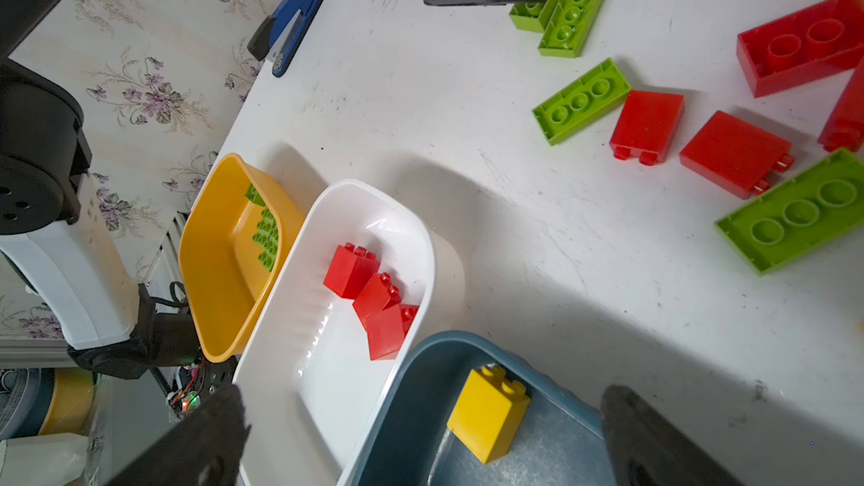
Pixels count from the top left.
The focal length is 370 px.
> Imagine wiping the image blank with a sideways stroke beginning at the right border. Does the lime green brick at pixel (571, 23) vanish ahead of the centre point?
yes
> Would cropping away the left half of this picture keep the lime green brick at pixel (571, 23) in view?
yes
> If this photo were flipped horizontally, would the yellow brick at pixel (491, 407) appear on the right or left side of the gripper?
left
